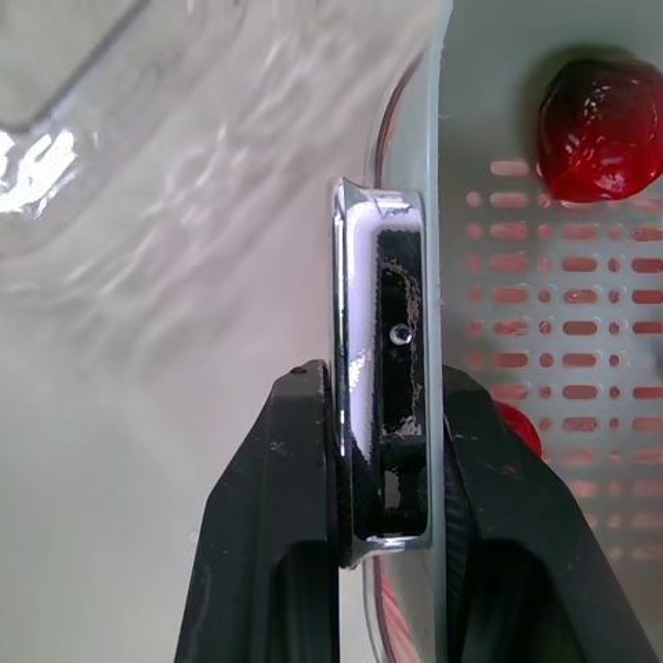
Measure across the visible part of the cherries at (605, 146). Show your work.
Real span ≈ 3.2 cm
Edges: (605, 60), (605, 200)
Span in the image = 200 − 60 = 140 px
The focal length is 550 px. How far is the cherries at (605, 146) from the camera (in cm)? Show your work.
Depth = focal length × real span / span in the image = 550 × 3.2 / 140 = 12.6 cm
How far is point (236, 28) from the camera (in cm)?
17.4
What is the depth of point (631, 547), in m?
0.145
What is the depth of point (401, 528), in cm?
6.7
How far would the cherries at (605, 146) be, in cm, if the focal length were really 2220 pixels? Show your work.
Depth = focal length × real span / span in the image = 2220 × 3.2 / 140 = 50.7 cm
